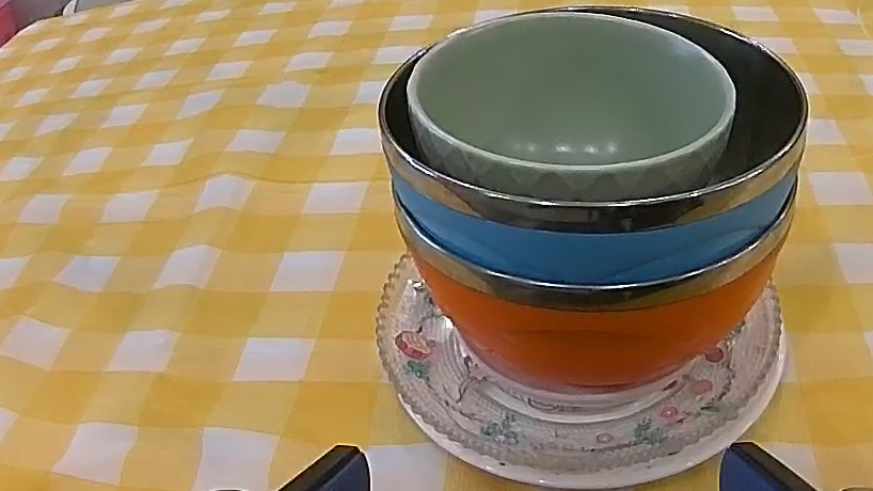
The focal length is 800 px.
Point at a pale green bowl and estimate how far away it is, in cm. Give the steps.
Pixel: (549, 104)
Endpoints: (409, 106), (734, 106)
Span in pixels = 734 − 409 = 325 px
Actual span ≈ 8.5 cm
Depth = focal length × actual span ÷ span in pixels = 800 × 8.5 ÷ 325 = 20.9 cm
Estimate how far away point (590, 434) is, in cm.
26.1
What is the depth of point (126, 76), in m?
0.56
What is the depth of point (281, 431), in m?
0.30
